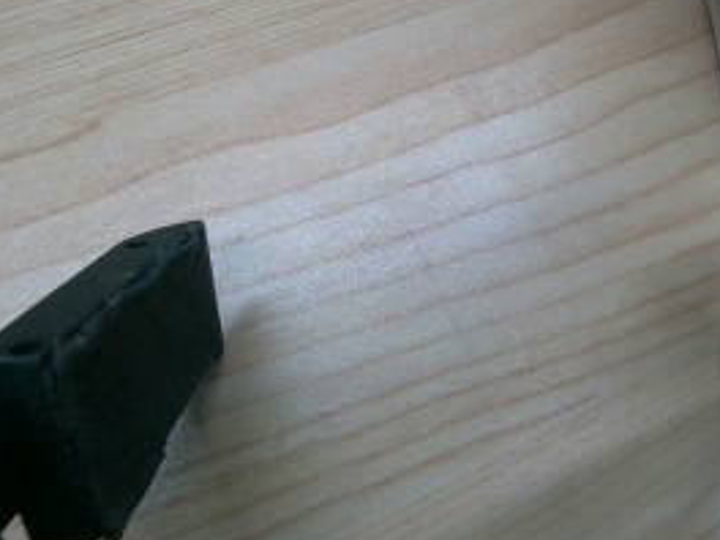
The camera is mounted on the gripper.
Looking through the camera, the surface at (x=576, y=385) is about 93 millimeters away.
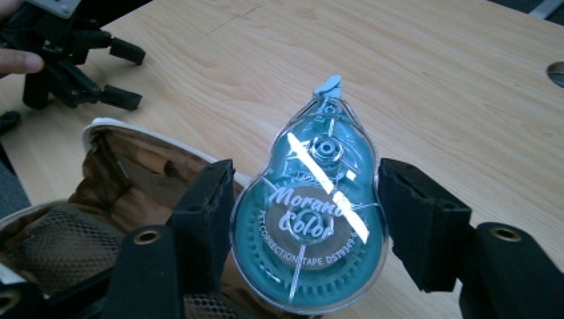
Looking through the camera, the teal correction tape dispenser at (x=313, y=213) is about 88 millimeters away.
